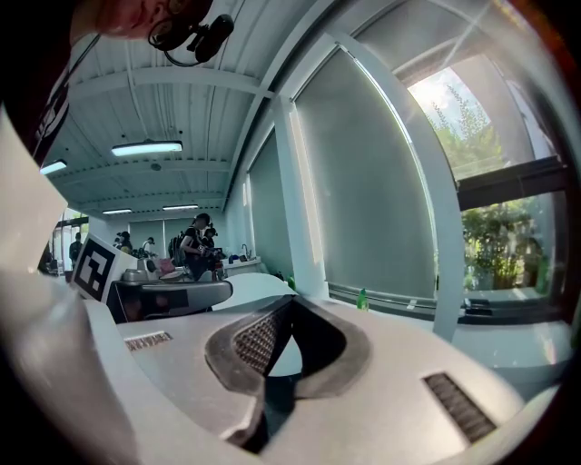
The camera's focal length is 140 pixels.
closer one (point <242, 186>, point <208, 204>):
point <242, 186>
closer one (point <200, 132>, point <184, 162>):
point <200, 132>
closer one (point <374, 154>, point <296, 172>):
point <374, 154>
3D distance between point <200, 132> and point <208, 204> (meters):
2.68
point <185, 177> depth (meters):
2.73
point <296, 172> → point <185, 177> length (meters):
3.18
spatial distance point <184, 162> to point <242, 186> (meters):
1.33
